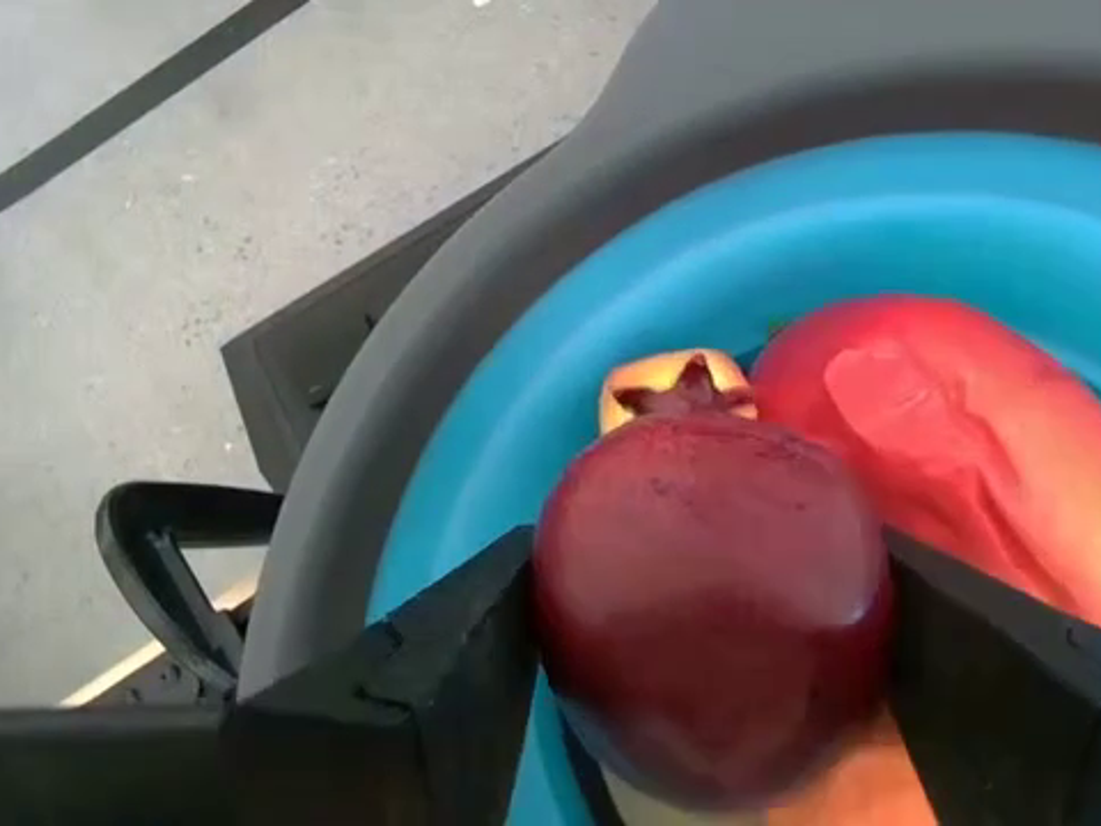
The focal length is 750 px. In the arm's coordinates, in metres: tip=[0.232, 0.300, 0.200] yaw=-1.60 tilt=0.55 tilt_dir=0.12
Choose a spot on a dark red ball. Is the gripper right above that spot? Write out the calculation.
Dark red ball: at (716, 599)
Going straight down, the gripper lands at: (696, 549)
Error right in the picture ≈ 0.002 m
Error up in the picture ≈ -0.006 m
Picture right, in the arm's axes = (cos(yaw), sin(yaw)) = (cos(-1.60), sin(-1.60)) = (-0.029, -1.000)
Picture up, in the arm's axes = (-sin(yaw), cos(yaw)) = (1.000, -0.029)
Move = error right × picture right + error up × picture up = 0.002 × (-0.029, -1.000) + (-0.006) × (1.000, -0.029) = (-0.006, -0.002) m
Goal = tip + move = (0.232, 0.300) + (-0.006, -0.002) = (0.226, 0.298) m
Distance to move = √((-0.006)² + (-0.002)²) = 0.006 m
Lined up (within 0.02 m)? 0.006 < 0.02, so yes
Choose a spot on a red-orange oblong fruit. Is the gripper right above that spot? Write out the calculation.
Red-orange oblong fruit: at (989, 460)
Going straight down, the gripper lands at: (696, 549)
Error right in the picture ≈ 0.045 m
Error up in the picture ≈ 0.013 m
Picture right, in the arm's axes = (cos(yaw), sin(yaw)) = (cos(-1.60), sin(-1.60)) = (-0.029, -1.000)
Picture up, in the arm's axes = (-sin(yaw), cos(yaw)) = (1.000, -0.029)
Move = error right × picture right + error up × picture up = 0.045 × (-0.029, -1.000) + 0.013 × (1.000, -0.029) = (0.012, -0.045) m
Goal = tip + move = (0.232, 0.300) + (0.012, -0.045) = (0.244, 0.255) m
Distance to move = √(0.012² + (-0.045)²) = 0.047 m
Lined up (within 0.02 m)? 0.047 ≥ 0.02, so no
